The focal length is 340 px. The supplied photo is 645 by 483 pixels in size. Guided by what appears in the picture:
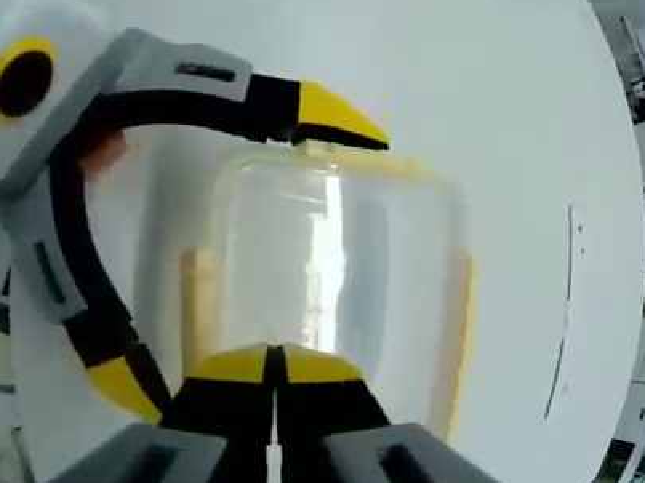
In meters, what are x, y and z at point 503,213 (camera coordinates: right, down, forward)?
(0.182, -0.022, 0.302)

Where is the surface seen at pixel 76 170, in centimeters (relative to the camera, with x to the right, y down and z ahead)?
(-10.8, -2.9, 11.7)

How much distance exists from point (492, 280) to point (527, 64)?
30.4cm

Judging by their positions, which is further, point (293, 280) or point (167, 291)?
point (293, 280)

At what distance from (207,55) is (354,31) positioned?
0.570 ft

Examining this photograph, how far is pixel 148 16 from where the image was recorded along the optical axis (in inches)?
6.96

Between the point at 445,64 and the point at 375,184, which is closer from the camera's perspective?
the point at 375,184

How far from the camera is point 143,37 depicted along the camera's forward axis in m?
0.11

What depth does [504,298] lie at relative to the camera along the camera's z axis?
0.985ft

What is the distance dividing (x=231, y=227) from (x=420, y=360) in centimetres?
18.2

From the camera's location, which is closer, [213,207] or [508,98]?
[213,207]

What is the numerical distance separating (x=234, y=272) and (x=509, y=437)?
0.39 m

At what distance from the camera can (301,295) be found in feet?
0.71

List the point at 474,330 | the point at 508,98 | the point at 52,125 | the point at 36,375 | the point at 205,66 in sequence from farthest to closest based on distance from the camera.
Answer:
the point at 508,98
the point at 474,330
the point at 36,375
the point at 205,66
the point at 52,125

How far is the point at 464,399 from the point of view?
280 millimetres

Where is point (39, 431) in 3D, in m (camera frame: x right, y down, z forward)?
(-0.184, 0.143, 0.142)

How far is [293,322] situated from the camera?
216mm

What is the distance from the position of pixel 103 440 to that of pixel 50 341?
7.7cm

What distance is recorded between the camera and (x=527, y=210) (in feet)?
1.05

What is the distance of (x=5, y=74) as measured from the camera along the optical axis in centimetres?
5.2

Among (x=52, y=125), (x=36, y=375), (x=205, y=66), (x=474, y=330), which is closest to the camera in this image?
(x=52, y=125)

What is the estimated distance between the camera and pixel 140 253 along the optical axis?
0.586ft

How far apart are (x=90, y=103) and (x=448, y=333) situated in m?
0.29
